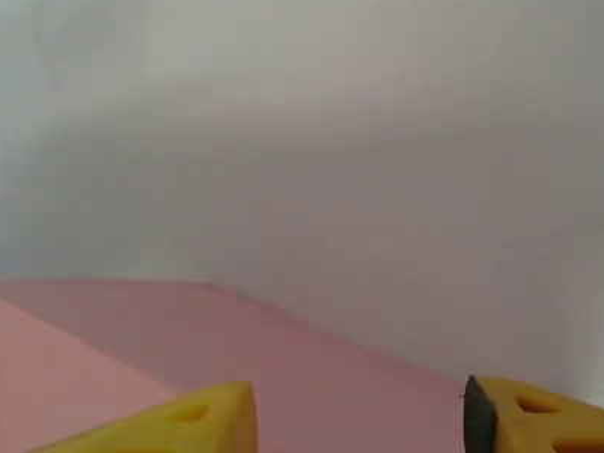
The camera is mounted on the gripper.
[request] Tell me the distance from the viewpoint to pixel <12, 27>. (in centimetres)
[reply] 34.9
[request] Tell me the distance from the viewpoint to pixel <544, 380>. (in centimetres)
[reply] 17.3
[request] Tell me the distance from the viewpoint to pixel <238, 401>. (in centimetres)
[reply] 8.6
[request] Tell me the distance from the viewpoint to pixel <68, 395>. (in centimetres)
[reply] 14.4
